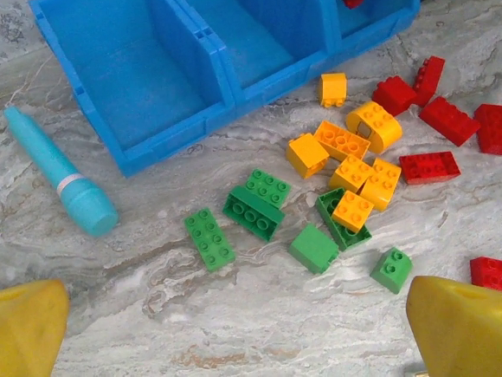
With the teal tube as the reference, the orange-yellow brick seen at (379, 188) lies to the right in the picture.
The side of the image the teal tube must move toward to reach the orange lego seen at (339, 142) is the right.
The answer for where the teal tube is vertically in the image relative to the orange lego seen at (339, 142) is down.
